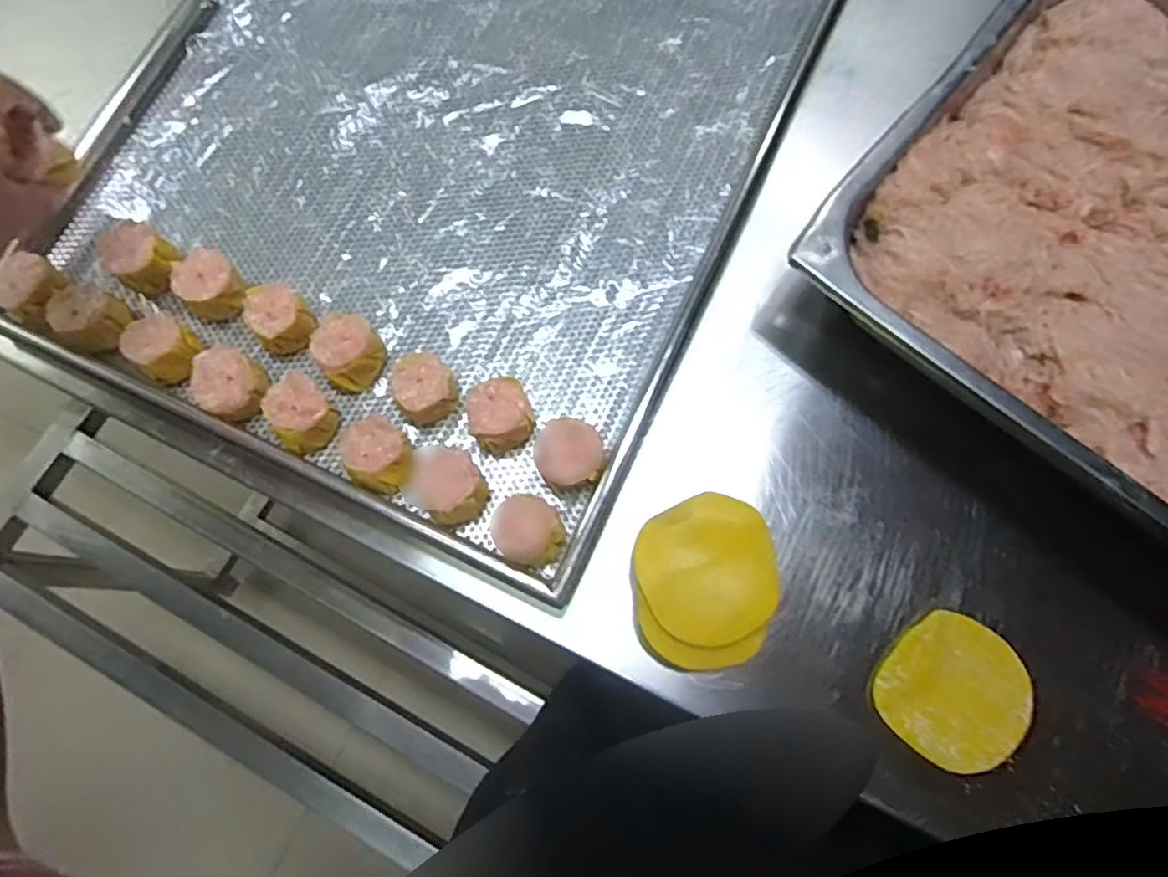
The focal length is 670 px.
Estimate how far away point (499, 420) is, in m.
0.38
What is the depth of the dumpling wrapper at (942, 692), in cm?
36.3
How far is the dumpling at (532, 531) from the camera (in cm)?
37.6
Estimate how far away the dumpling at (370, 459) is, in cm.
39.1
